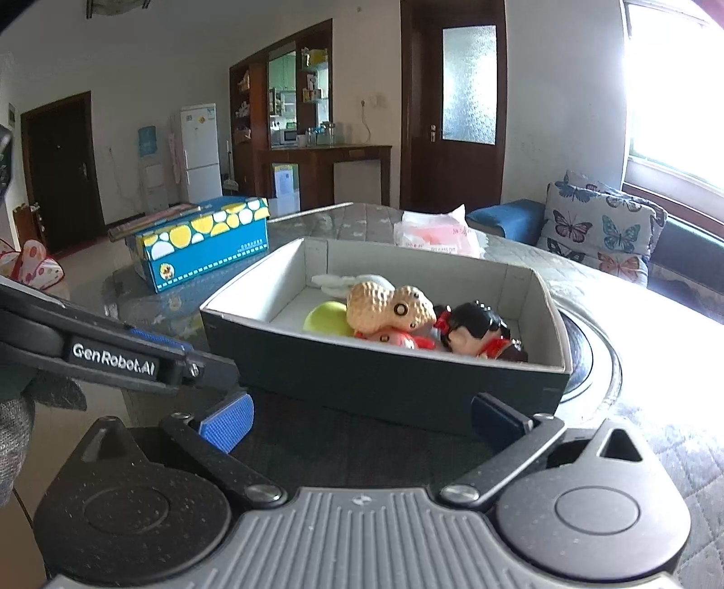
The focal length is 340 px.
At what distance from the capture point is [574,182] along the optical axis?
4.718 feet

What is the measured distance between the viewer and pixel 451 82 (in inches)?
84.40

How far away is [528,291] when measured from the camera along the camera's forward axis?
34.2 centimetres

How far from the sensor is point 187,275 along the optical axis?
47.1cm

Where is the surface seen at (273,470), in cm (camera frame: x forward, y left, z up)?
(20.8, 6.2, -10.7)

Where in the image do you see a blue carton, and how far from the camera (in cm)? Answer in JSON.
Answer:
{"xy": [206, 245], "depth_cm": 47.6}

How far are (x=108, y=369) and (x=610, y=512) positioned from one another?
0.143 metres

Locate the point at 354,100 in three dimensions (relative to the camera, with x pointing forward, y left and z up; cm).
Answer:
(250.6, 7.1, 185.9)

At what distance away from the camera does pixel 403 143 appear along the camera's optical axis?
7.840 feet

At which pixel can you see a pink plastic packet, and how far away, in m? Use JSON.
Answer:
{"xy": [436, 234], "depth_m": 0.475}

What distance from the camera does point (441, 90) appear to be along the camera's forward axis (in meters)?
2.199

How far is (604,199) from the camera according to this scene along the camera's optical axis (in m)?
1.243

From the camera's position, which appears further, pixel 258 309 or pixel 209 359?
pixel 258 309

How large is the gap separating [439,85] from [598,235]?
70.07 inches

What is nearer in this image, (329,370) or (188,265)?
(329,370)

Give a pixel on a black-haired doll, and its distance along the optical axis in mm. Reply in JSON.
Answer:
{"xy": [475, 324], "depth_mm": 261}

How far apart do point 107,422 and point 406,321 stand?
214mm

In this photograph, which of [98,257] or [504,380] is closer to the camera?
[504,380]

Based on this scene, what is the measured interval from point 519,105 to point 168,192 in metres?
4.133

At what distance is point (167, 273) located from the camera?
44.1 cm
